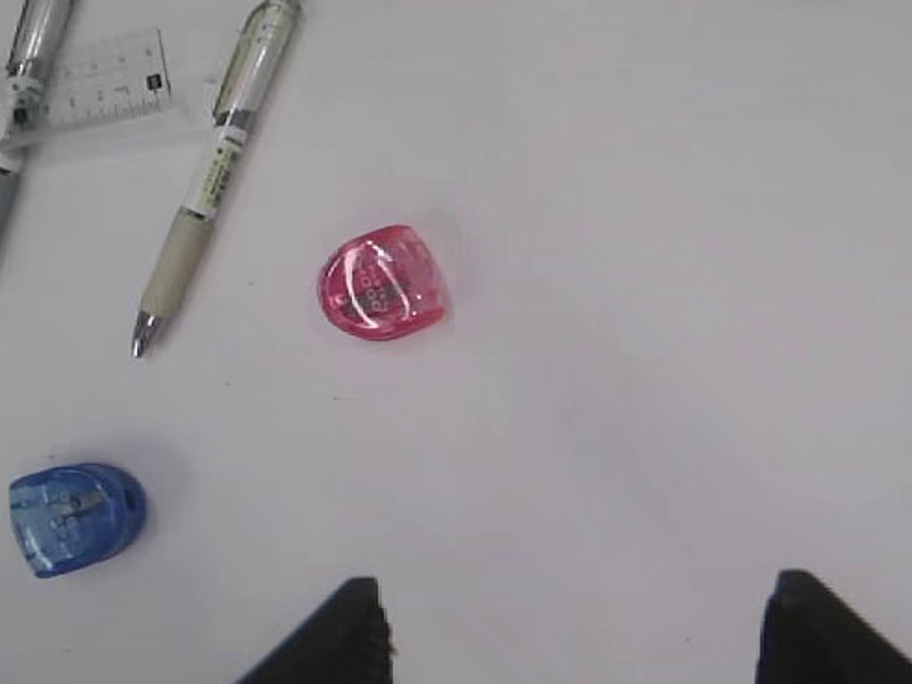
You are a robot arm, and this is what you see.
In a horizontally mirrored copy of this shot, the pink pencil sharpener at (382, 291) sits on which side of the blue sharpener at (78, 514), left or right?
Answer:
left
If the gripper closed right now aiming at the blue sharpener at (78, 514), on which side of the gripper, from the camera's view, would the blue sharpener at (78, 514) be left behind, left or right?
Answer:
left
